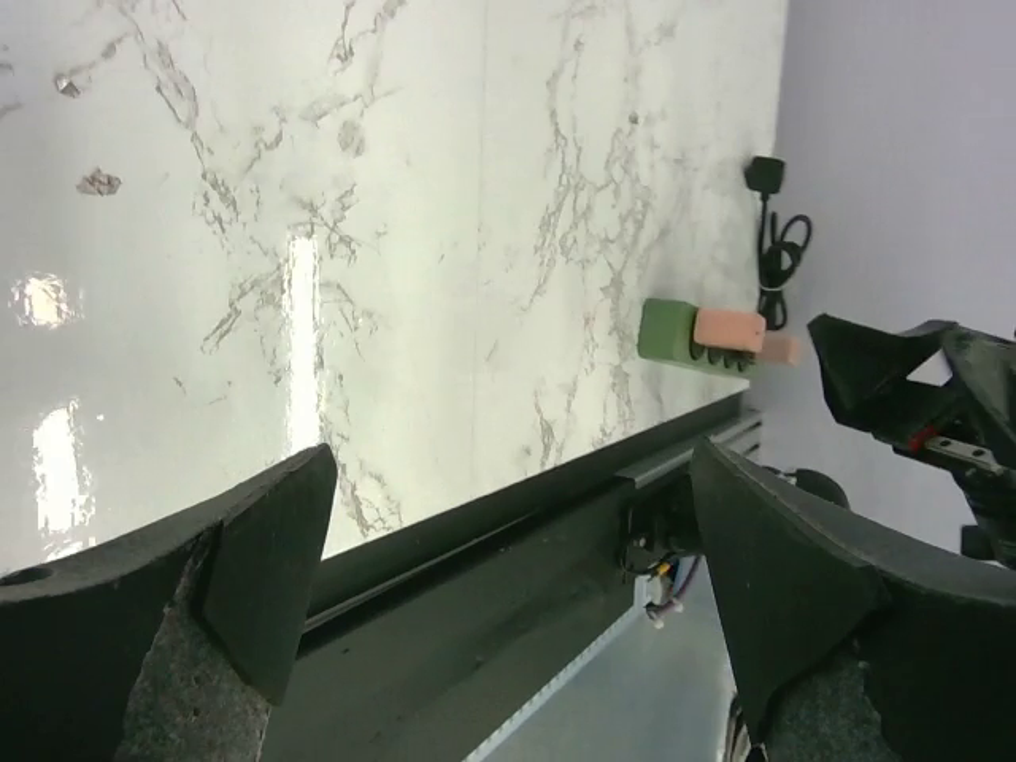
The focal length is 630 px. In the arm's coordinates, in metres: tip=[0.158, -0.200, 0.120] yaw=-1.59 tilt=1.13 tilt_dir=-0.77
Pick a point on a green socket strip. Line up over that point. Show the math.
Green socket strip: pixel (669, 321)
Where the gripper would land: (238, 408)
Gap right in the image ≈ 0.326 m
Gap up in the image ≈ 0.013 m
Image right, in the arm's axes = (cos(yaw), sin(yaw)) = (cos(-1.59), sin(-1.59)) = (-0.019, -1.000)
Image up, in the arm's axes = (-sin(yaw), cos(yaw)) = (1.000, -0.019)
Move = gap right × image right + gap up × image up = 0.326 × (-0.019, -1.000) + 0.013 × (1.000, -0.019) = (0.007, -0.326) m
Target = tip + move = (0.158, -0.200) + (0.007, -0.326) = (0.165, -0.526) m
Length of the move = √(0.007² + (-0.326)²) = 0.326 m
Lined up before moving (within 0.02 m)? 0.326 ≥ 0.02, so no
